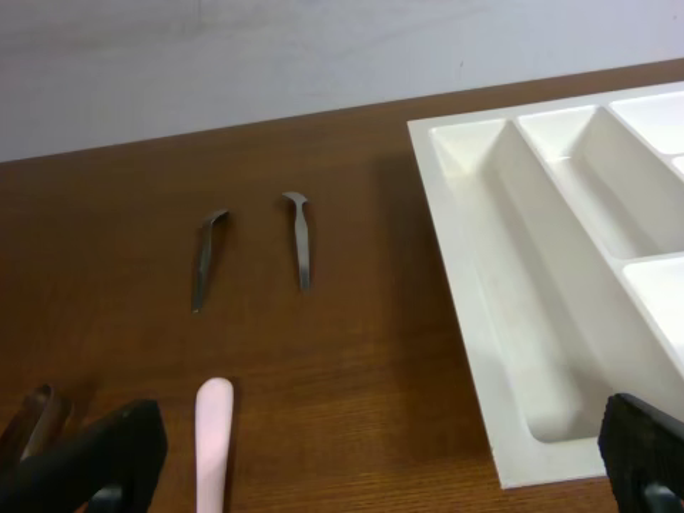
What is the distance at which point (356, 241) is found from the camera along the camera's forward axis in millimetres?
381

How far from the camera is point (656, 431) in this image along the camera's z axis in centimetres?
7.3

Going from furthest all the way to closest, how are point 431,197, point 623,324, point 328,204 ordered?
1. point 328,204
2. point 431,197
3. point 623,324

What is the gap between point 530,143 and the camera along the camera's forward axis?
367 millimetres

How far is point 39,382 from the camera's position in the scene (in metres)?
0.327

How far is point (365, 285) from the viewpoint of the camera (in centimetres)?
34.1

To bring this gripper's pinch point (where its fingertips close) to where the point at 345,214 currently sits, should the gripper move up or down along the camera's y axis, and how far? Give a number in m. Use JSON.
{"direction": "up", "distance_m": 0.071}

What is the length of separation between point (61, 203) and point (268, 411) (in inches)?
15.08

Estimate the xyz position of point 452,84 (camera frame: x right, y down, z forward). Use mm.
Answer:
(141, -219, 577)

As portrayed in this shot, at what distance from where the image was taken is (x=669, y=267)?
238mm

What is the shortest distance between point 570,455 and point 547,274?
0.169 meters

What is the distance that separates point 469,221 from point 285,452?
227 mm

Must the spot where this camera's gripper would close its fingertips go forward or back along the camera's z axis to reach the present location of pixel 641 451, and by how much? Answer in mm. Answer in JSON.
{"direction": "back", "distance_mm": 19}

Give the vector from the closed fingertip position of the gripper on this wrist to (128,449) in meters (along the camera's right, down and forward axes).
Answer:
(-0.046, 0.001, -0.008)

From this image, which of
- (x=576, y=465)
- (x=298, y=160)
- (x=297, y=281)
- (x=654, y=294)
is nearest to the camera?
(x=576, y=465)

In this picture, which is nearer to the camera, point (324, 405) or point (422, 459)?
point (422, 459)

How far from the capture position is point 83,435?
0.079m

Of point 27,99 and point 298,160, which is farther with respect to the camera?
point 27,99

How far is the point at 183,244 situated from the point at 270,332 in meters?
0.148

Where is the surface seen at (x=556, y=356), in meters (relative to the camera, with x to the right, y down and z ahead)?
(0.128, 0.060, 0.265)

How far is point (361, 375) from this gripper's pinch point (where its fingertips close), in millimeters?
191

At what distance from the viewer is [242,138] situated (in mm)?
571

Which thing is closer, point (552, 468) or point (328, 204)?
point (552, 468)

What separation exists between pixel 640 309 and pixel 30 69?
0.656 metres

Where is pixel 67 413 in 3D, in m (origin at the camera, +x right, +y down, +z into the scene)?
(-0.169, 0.098, 0.302)

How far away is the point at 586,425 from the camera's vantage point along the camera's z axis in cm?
23.1

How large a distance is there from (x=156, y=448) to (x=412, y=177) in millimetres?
378
